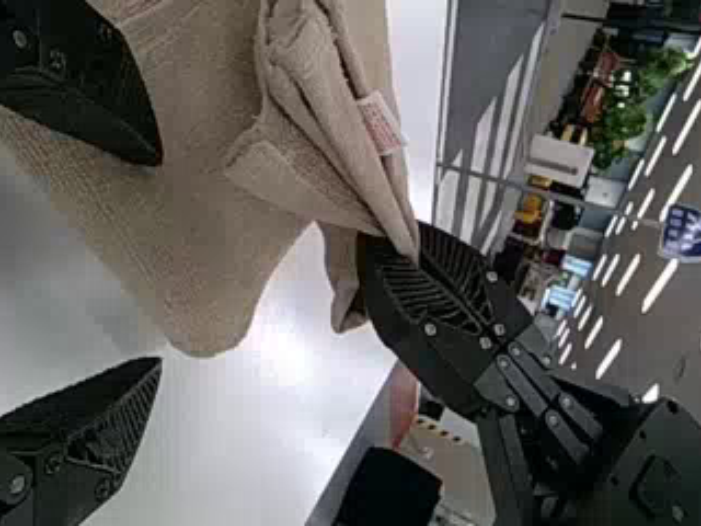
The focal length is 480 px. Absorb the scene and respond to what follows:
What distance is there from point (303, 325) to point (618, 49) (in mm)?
11850

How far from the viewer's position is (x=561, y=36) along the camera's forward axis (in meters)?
6.49

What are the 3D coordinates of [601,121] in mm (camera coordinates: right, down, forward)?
(5010, -2826, 9526)

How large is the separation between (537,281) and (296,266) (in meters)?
9.69

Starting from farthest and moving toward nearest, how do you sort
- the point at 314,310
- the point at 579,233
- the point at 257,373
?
1. the point at 579,233
2. the point at 314,310
3. the point at 257,373

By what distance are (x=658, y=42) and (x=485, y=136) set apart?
25.126 ft

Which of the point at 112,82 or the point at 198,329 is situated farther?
the point at 198,329

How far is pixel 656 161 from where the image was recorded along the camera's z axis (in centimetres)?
976.8

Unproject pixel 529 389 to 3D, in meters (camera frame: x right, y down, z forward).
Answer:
(0.076, 0.053, 0.202)

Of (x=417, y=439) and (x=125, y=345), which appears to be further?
(x=417, y=439)

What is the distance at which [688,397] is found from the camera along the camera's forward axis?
183.33 inches

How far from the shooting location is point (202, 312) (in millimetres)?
241

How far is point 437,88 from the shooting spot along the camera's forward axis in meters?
0.54

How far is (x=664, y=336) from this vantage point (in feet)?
18.78

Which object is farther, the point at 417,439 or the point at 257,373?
the point at 417,439

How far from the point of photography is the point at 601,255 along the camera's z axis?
960.0cm

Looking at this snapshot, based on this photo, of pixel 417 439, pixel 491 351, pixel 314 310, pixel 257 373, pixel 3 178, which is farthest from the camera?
pixel 417 439

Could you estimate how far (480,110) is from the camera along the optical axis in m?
4.09

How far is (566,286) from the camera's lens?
967.9cm

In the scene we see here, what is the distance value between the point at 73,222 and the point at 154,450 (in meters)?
0.17

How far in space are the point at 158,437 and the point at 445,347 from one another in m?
0.19

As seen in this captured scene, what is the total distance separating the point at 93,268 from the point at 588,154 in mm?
7725

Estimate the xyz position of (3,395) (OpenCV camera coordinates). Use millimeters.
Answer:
(-141, 54, 188)
